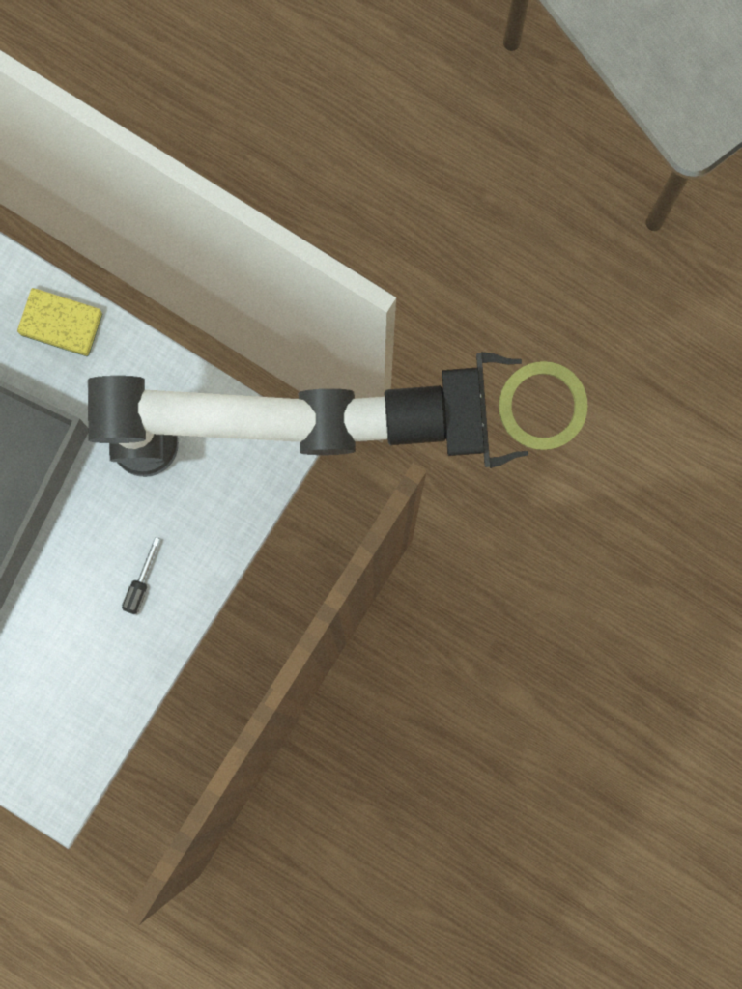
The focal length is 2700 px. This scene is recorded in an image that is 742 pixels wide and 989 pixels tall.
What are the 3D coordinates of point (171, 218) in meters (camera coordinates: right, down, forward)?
(-0.250, -0.345, 3.375)

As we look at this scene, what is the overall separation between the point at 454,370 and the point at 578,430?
0.162 metres

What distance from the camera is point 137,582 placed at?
135.38 inches

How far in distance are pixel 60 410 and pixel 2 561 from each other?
232 millimetres

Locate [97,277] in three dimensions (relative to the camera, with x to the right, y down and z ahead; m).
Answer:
(-0.448, -0.355, 4.409)

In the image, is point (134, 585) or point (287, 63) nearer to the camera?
point (134, 585)

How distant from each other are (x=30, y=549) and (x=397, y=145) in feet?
4.125

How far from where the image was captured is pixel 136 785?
14.221 feet

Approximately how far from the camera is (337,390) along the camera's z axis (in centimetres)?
316.0

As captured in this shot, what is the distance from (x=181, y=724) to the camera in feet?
14.250

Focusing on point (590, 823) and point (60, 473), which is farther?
point (590, 823)

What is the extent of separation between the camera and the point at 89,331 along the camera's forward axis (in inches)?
136.15

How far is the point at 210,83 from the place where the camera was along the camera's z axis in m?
4.439

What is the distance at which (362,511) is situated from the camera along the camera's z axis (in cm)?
437.5

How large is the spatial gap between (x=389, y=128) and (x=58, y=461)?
1285 millimetres

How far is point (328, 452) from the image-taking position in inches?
125.41

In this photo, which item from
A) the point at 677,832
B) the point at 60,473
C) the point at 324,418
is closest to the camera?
the point at 324,418
